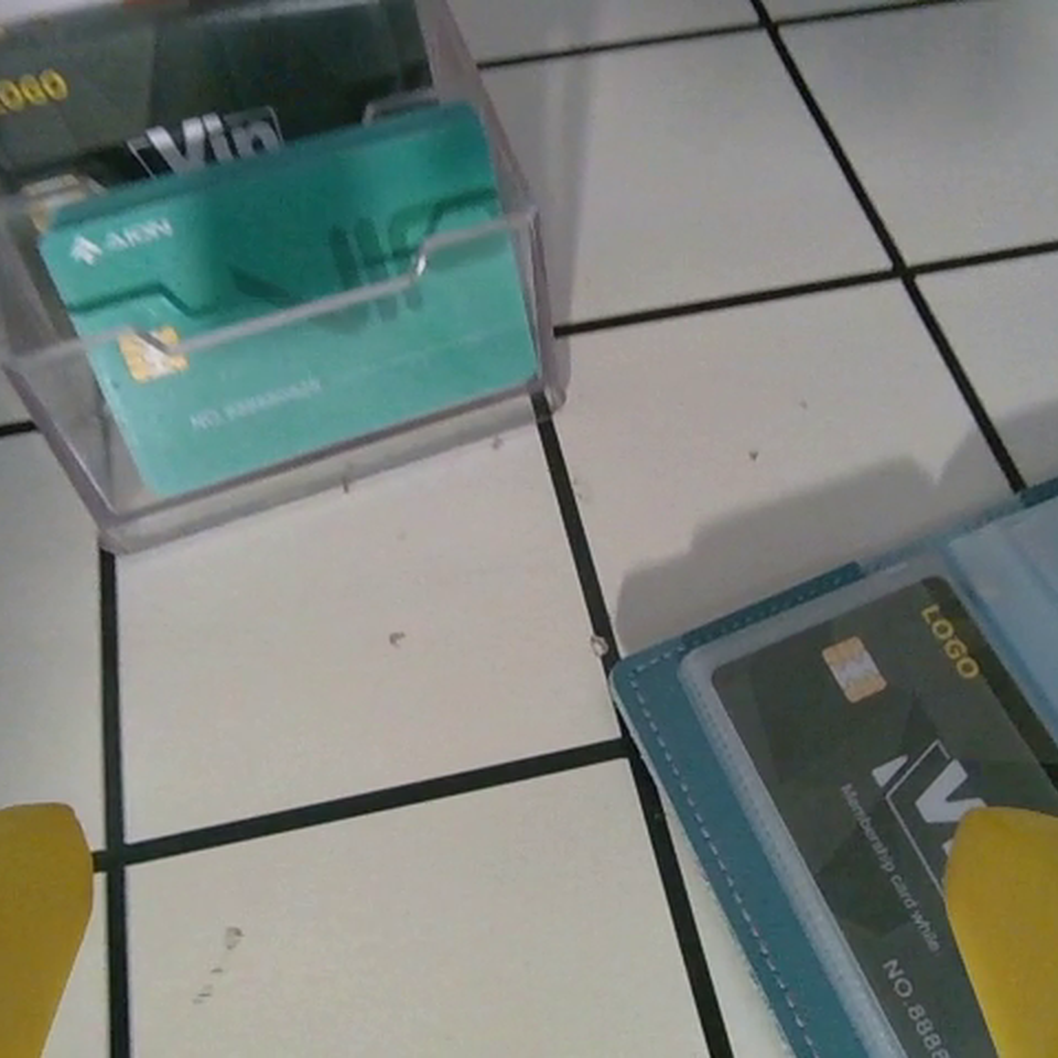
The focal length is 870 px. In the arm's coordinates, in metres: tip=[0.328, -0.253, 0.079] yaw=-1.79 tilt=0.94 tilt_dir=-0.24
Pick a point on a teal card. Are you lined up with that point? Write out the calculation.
Teal card: pixel (166, 263)
Where the gripper would land if lowered straight down: (500, 904)
Offset right in the picture ≈ -0.065 m
Offset up in the picture ≈ 0.108 m
Picture right, in the arm's axes = (cos(yaw), sin(yaw)) = (cos(-1.79), sin(-1.79)) = (-0.217, -0.976)
Picture up, in the arm's axes = (-sin(yaw), cos(yaw)) = (0.976, -0.217)
Move = offset right * picture right + offset up * picture up = -0.065 * (-0.217, -0.976) + 0.108 * (0.976, -0.217) = (0.120, 0.040) m
Goal = tip + move = (0.328, -0.253) + (0.120, 0.040) = (0.448, -0.213) m
Distance to move = sqrt(0.120^2 + 0.040^2) = 0.126 m
Lined up (within 0.02 m)? 0.126 >= 0.02, so no
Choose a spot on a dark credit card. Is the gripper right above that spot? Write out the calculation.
Dark credit card: pixel (882, 721)
Where the gripper would land if lowered straight down: (500, 904)
Offset right in the picture ≈ 0.070 m
Offset up in the picture ≈ 0.030 m
Picture right, in the arm's axes = (cos(yaw), sin(yaw)) = (cos(-1.79), sin(-1.79)) = (-0.217, -0.976)
Picture up, in the arm's axes = (-sin(yaw), cos(yaw)) = (0.976, -0.217)
Move = offset right * picture right + offset up * picture up = 0.070 * (-0.217, -0.976) + 0.030 * (0.976, -0.217) = (0.014, -0.075) m
Goal = tip + move = (0.328, -0.253) + (0.014, -0.075) = (0.342, -0.328) m
Distance to move = sqrt(0.014^2 + (-0.075)^2) = 0.076 m
Lined up (within 0.02 m)? 0.076 >= 0.02, so no
